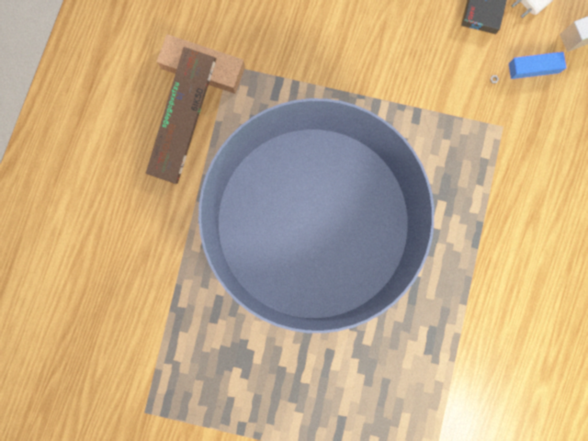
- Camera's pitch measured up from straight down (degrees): 5
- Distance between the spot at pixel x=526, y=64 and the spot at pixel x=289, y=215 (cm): 37
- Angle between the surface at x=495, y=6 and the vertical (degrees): 90
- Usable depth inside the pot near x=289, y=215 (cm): 13
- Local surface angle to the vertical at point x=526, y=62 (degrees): 90
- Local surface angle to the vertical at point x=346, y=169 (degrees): 90
